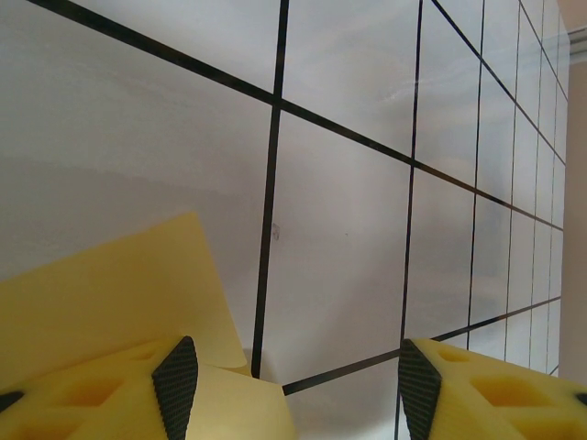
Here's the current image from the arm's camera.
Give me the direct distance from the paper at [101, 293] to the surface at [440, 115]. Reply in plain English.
The paper at [101, 293] and the surface at [440, 115] are 0.207 metres apart.

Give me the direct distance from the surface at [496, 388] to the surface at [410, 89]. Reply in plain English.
The surface at [496, 388] and the surface at [410, 89] are 0.160 metres apart.

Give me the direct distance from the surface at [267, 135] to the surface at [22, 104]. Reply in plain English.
The surface at [267, 135] and the surface at [22, 104] are 0.067 metres apart.

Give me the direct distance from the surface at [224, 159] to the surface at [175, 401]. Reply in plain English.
The surface at [224, 159] and the surface at [175, 401] are 0.066 metres apart.

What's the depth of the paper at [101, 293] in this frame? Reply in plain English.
The paper at [101, 293] has a depth from the camera of 0.084 metres.

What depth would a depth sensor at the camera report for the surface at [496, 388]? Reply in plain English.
The surface at [496, 388] is at a depth of 0.071 metres.

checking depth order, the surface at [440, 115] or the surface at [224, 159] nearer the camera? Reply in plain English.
Of the surface at [224, 159] and the surface at [440, 115], the one nearer the lens is the surface at [224, 159].

